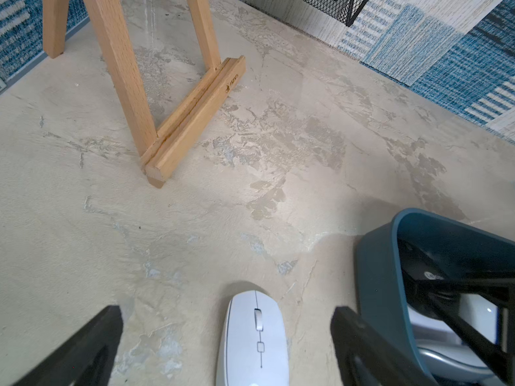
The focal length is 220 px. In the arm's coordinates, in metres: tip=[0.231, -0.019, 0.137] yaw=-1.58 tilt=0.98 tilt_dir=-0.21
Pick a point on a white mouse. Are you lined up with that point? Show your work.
White mouse: at (254, 349)
Spot straight below the gripper: (191, 314)
Offset right in the image ≈ 0.047 m
Offset up in the image ≈ -0.024 m
Image right, in the arm's axes = (cos(yaw), sin(yaw)) = (cos(-1.58), sin(-1.58)) = (-0.009, -1.000)
Image up, in the arm's axes = (-sin(yaw), cos(yaw)) = (1.000, -0.009)
Move = offset right * image right + offset up * image up = 0.047 * (-0.009, -1.000) + (-0.024) * (1.000, -0.009) = (-0.024, -0.047) m
Target = tip + move = (0.231, -0.019) + (-0.024, -0.047) = (0.207, -0.066) m
Length of the move = sqrt((-0.024)^2 + (-0.047)^2) = 0.053 m
Lined up (within 0.02 m)? 0.053 >= 0.02, so no
